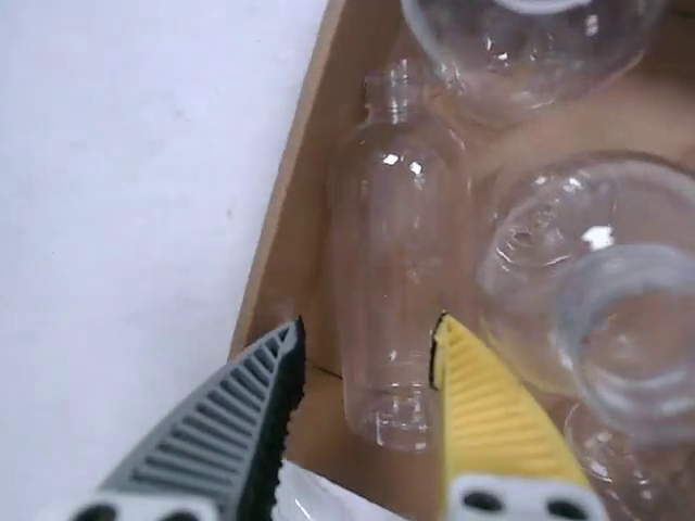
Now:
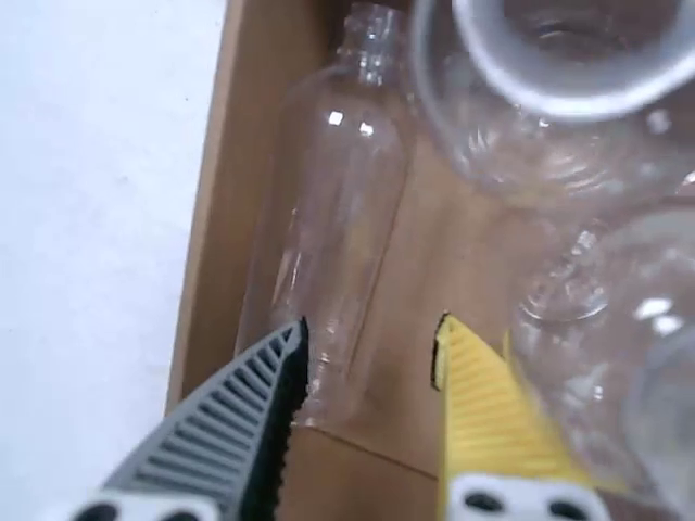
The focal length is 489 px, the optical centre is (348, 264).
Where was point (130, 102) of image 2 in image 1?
[192, 37]
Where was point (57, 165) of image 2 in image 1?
[109, 94]
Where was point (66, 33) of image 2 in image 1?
out of view
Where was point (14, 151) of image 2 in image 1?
[67, 76]
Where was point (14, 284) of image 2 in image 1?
[50, 210]
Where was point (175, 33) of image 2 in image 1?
out of view
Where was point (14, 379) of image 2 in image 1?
[38, 304]
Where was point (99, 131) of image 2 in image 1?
[156, 64]
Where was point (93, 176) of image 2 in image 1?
[145, 107]
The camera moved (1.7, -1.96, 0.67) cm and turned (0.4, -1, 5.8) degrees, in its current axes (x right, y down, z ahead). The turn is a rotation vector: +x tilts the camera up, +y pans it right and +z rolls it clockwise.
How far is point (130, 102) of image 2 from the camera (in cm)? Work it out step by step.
Match in image 1: (192, 37)
Lens distortion: small
Corrected for the turn = (192, 37) rotated by (-0.4, 1, -5.8) degrees = (180, 59)
Shift in x = 180 − 130 = 50 px
Pixels from centre = 180 − 348 = -168 px
Depth = (focal length × move right − pixels from centre × move ahead) / shift = (489 × 1.7 − (-168) × 0.67) / 50 = (831.3 − (-112.56)) / 50 = 943.86 / 50 = 18.9 cm
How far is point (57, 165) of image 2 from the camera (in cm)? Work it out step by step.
Match in image 1: (109, 94)
Lens distortion: small
Corrected for the turn = (109, 94) rotated by (-0.4, 1, -5.8) degrees = (104, 124)
Shift in x = 104 − 57 = 47 px
Pixels from centre = 104 − 348 = -244 px
Depth = (focal length × move right − pixels from centre × move ahead) / shift = (489 × 1.7 − (-244) × 0.67) / 47 = (831.3 − (-163.48)) / 47 = 994.78 / 47 = 21.2 cm
